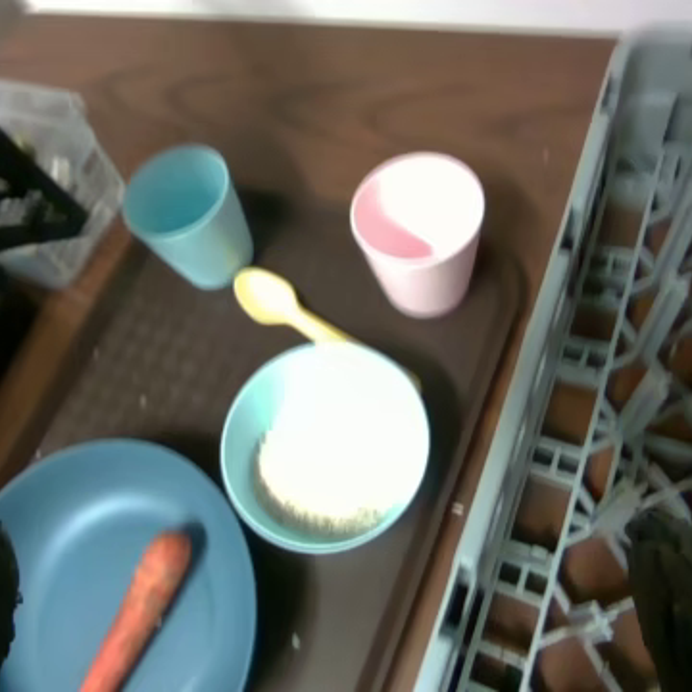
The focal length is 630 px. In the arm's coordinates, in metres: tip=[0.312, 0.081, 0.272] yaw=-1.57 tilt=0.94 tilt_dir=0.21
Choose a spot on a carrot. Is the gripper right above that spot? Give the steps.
Carrot: pixel (168, 554)
Going straight down, the gripper lands at: (427, 632)
Offset right in the picture ≈ -0.155 m
Offset up in the picture ≈ 0.045 m
Picture right, in the arm's axes = (cos(yaw), sin(yaw)) = (cos(-1.57), sin(-1.57)) = (0.001, -1.000)
Picture up, in the arm's axes = (-sin(yaw), cos(yaw)) = (1.000, 0.001)
Move = offset right * picture right + offset up * picture up = -0.155 * (0.001, -1.000) + 0.045 * (1.000, 0.001) = (0.045, 0.155) m
Goal = tip + move = (0.312, 0.081) + (0.045, 0.155) = (0.357, 0.236) m
Distance to move = sqrt(0.045^2 + 0.155^2) = 0.161 m
Lined up (within 0.02 m)? 0.161 >= 0.02, so no
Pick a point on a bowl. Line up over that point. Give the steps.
Bowl: pixel (329, 385)
Going straight down, the gripper lands at: (427, 632)
Offset right in the picture ≈ -0.058 m
Offset up in the picture ≈ 0.145 m
Picture right, in the arm's axes = (cos(yaw), sin(yaw)) = (cos(-1.57), sin(-1.57)) = (0.001, -1.000)
Picture up, in the arm's axes = (-sin(yaw), cos(yaw)) = (1.000, 0.001)
Move = offset right * picture right + offset up * picture up = -0.058 * (0.001, -1.000) + 0.145 * (1.000, 0.001) = (0.145, 0.058) m
Goal = tip + move = (0.312, 0.081) + (0.145, 0.058) = (0.457, 0.139) m
Distance to move = sqrt(0.145^2 + 0.058^2) = 0.156 m
Lined up before moving (within 0.02 m)? 0.156 >= 0.02, so no
